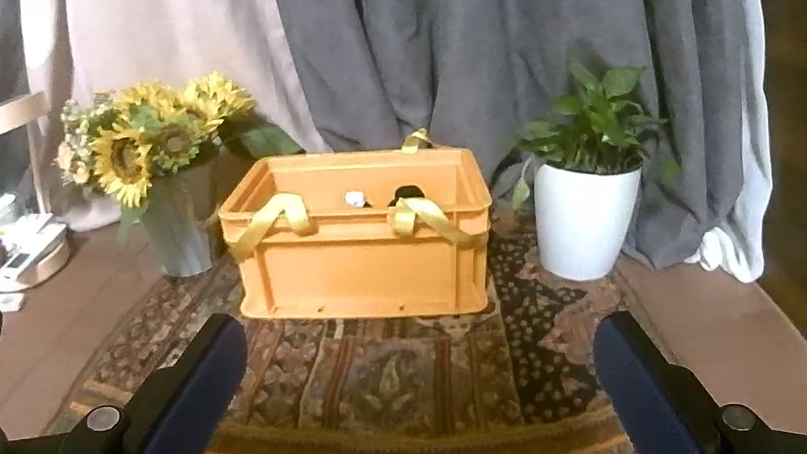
**Question:** Looking from the camera, where would a wedge on the sunflower vase stop it from drifting sideways into the white potted plant, right or left?
**Answer:** Right

**Question:** From the viewpoint of someone looking back toward the camera, is the white potted plant on their left or right?
**Answer:** Left

**Question:** Would tapping the sunflower vase from the right move it closer to the middle of the image?
**Answer:** No

